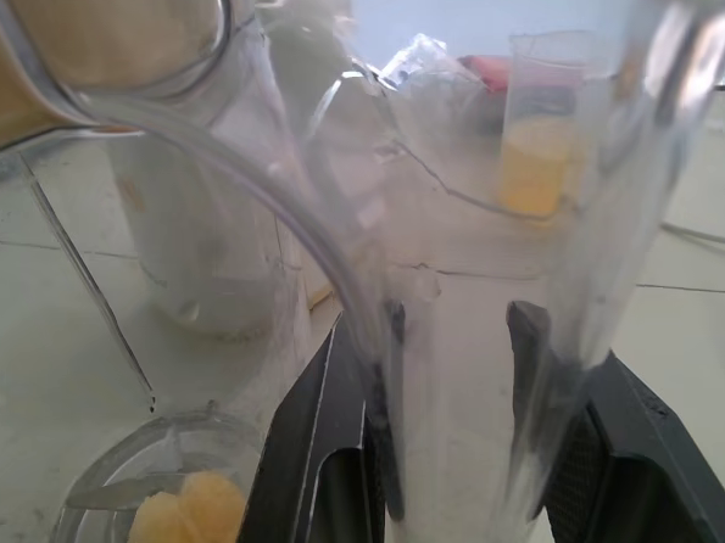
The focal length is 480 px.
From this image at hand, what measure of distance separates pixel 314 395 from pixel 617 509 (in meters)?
0.042

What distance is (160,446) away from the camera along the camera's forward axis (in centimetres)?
16.4

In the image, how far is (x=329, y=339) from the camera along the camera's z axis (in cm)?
7.9

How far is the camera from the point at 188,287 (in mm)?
206

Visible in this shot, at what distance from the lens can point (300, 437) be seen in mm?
62

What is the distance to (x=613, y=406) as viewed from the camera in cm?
6.6

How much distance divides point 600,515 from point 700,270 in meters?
0.259

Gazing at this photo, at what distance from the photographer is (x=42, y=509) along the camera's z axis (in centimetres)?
16.7

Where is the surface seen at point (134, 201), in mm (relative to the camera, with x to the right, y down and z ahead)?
(-87, -27, 184)

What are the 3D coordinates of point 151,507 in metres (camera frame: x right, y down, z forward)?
(-0.061, 0.068, 0.138)

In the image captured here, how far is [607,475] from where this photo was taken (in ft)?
0.198

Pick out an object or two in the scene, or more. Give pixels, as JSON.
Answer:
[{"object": "pale short cylinder", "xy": [202, 248]}]

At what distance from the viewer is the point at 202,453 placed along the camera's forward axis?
16.0 centimetres
